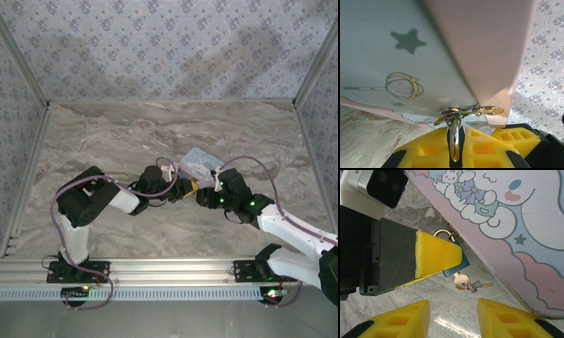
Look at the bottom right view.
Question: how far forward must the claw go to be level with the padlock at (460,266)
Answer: 3.1 cm

